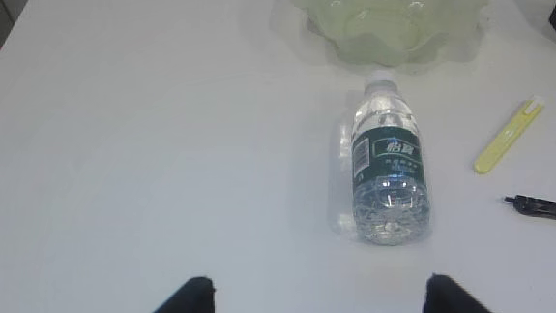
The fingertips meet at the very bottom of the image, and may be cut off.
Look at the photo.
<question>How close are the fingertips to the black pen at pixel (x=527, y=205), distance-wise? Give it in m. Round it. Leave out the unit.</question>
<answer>0.35</answer>
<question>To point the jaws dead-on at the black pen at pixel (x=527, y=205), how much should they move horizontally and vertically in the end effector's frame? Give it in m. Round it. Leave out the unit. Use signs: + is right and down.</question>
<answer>(0.19, 0.09)</answer>
